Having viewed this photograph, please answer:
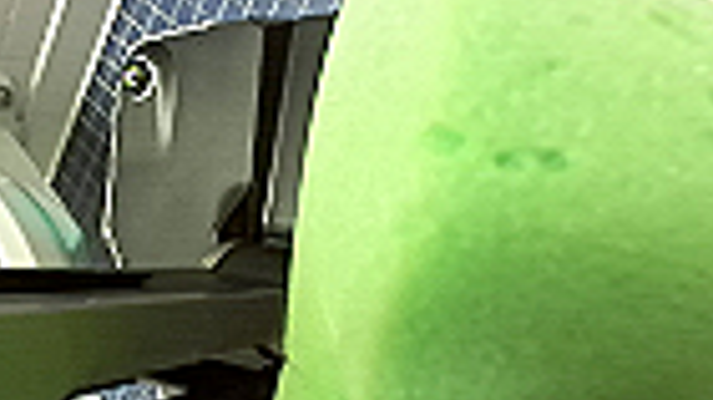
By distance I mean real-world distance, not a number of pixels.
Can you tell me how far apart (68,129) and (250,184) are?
0.816 metres

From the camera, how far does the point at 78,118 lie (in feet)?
3.380

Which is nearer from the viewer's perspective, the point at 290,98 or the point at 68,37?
the point at 290,98

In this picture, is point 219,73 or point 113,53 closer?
point 219,73

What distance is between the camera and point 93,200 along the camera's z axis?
3.364 feet

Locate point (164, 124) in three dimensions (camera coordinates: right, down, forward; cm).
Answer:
(-23.6, -9.3, 53.8)

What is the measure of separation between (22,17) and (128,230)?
60.5 centimetres

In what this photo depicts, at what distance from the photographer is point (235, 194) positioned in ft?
1.566

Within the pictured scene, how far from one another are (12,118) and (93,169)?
18.3cm

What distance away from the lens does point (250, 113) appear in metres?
0.489

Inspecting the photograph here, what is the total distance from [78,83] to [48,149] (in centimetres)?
18.0

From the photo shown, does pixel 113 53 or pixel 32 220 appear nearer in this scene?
pixel 32 220

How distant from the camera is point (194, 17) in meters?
0.867

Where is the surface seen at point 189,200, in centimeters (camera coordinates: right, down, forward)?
(-19.8, 0.0, 51.7)

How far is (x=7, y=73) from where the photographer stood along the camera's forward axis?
878mm

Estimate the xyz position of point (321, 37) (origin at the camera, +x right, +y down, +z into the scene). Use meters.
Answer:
(-0.040, -0.182, 0.504)

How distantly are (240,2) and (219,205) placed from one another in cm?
50.0

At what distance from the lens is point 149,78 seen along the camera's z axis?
0.539m

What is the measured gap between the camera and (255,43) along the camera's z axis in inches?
19.30

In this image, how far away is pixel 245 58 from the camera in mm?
495

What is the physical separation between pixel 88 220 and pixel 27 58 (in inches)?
14.57
